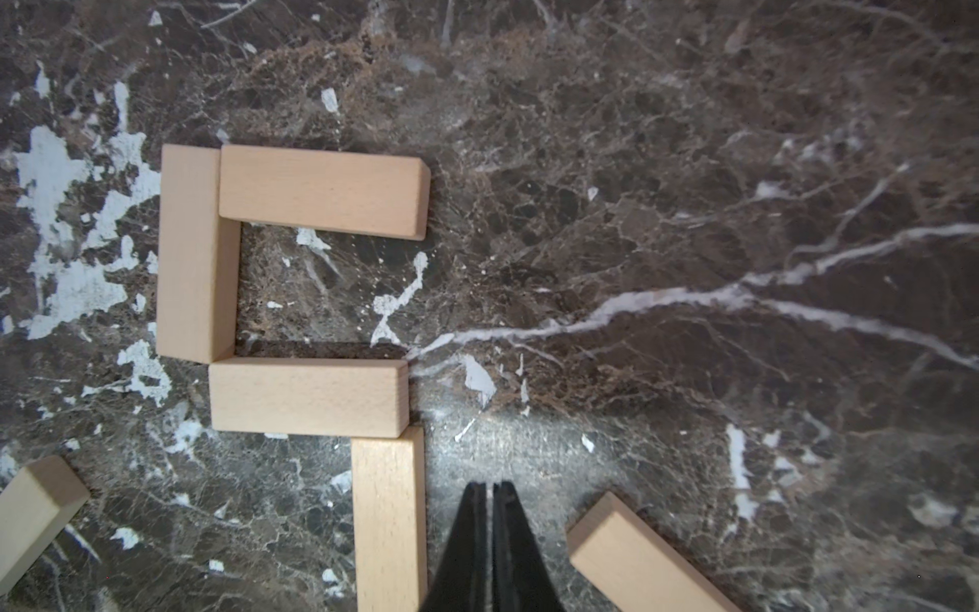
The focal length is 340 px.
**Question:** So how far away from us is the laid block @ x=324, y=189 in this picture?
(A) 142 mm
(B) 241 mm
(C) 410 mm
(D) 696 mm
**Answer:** A

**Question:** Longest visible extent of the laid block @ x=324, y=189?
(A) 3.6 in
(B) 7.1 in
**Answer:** A

